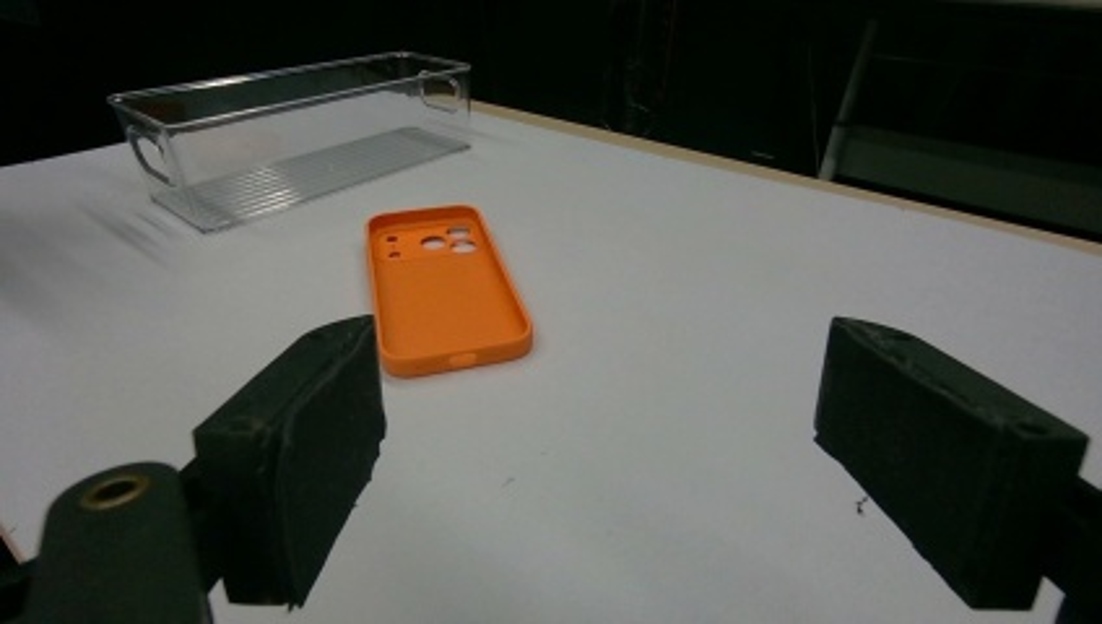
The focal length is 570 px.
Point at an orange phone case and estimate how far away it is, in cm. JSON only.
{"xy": [453, 321], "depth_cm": 29.6}
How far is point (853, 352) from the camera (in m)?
0.088
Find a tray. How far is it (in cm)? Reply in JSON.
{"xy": [253, 141], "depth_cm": 38.0}
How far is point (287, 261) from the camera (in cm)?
34.9
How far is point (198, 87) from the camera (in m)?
0.420
